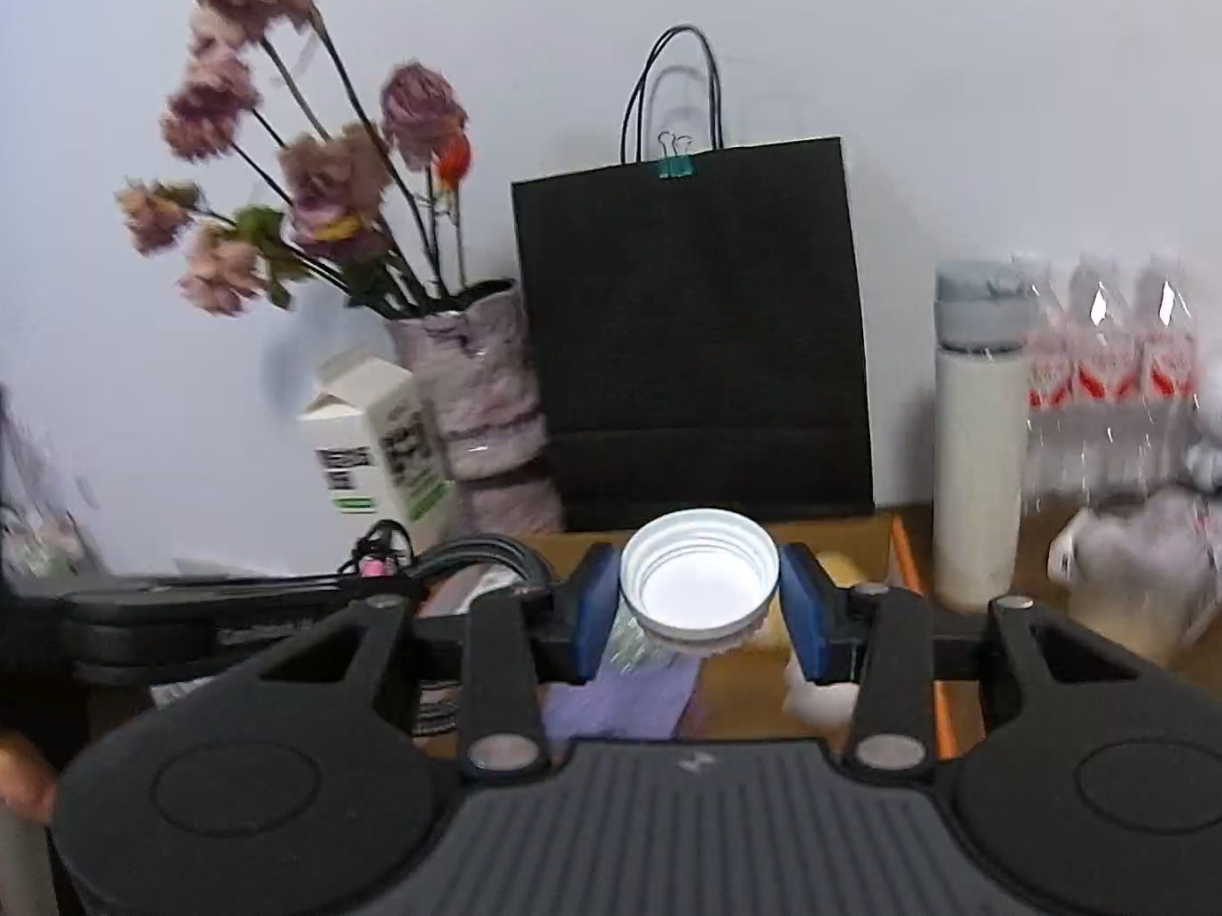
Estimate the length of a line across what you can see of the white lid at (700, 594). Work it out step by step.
True size ≈ 2.9 cm
Opposite edges: (700, 508), (700, 654)
Size in pixels = 654 - 508 = 146 px
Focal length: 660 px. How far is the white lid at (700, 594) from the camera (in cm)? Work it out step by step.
Distance = focal length · true size / size in pixels = 660 · 2.9 / 146 = 13.1 cm
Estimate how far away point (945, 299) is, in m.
0.376
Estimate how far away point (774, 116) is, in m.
0.493
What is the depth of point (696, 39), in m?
0.479
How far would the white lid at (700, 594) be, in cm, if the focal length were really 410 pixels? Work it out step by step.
Distance = focal length · true size / size in pixels = 410 · 2.9 / 146 = 8.1 cm
